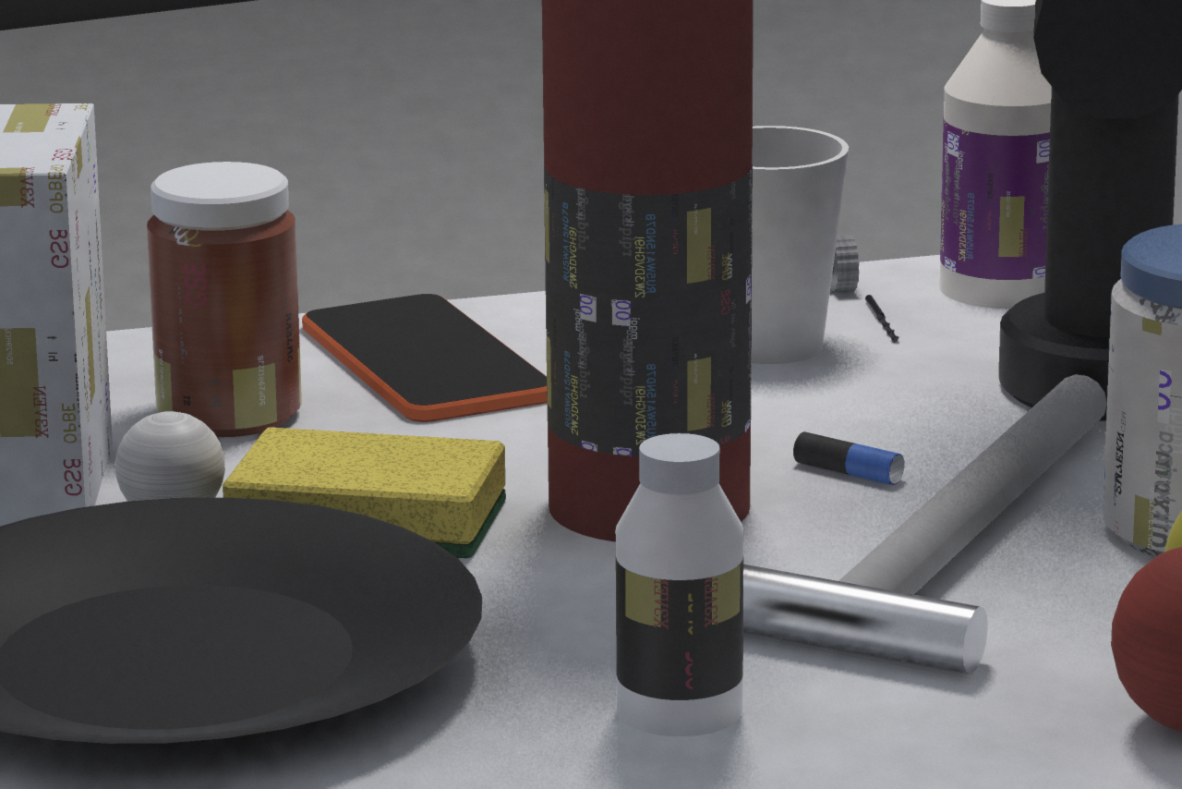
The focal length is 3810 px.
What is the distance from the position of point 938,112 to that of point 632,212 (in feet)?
11.01

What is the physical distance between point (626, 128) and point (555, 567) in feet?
0.61

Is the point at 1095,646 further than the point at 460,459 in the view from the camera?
No

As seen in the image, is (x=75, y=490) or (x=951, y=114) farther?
(x=951, y=114)

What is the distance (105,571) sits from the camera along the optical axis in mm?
1575

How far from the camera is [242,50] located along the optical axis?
5.21 m

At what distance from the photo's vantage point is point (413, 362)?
1.82 metres

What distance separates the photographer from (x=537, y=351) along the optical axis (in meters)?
1.85

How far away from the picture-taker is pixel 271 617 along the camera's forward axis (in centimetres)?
153.9

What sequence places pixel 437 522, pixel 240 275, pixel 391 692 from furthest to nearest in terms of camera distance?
pixel 240 275 → pixel 437 522 → pixel 391 692

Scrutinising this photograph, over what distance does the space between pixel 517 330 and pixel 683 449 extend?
0.47 metres

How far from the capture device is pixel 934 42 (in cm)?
521.6

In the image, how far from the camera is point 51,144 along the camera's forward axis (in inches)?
63.82

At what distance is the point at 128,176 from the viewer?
4647 mm

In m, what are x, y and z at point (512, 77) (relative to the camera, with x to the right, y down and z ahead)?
(-0.105, -0.422, 5.068)

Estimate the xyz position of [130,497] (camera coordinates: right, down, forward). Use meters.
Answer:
(-0.198, 0.044, 1.634)

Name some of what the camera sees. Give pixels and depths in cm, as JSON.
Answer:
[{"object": "battery", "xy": [849, 457], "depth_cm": 168.6}]

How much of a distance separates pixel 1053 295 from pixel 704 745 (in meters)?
0.42
